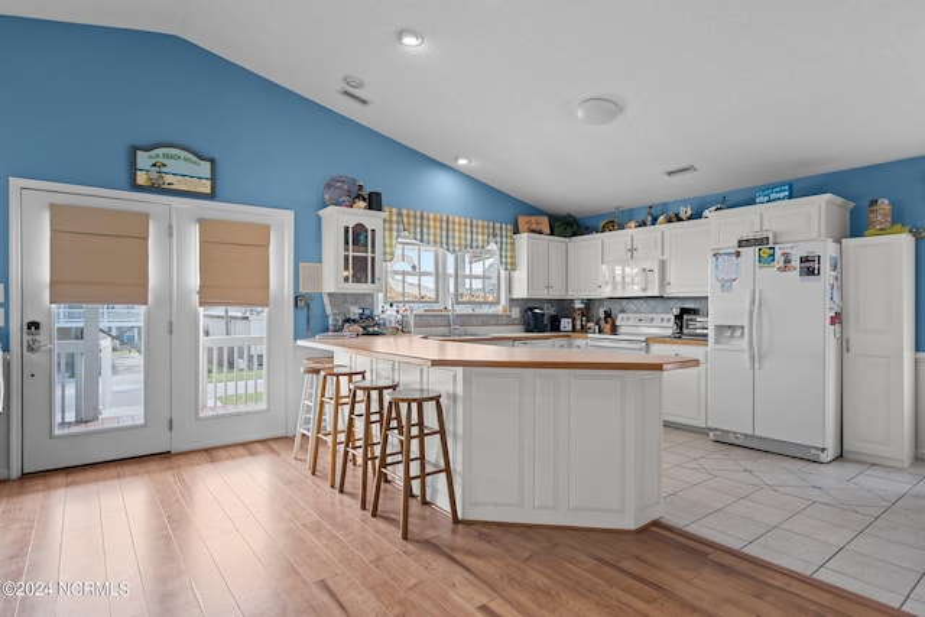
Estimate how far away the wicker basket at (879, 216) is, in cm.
403.9
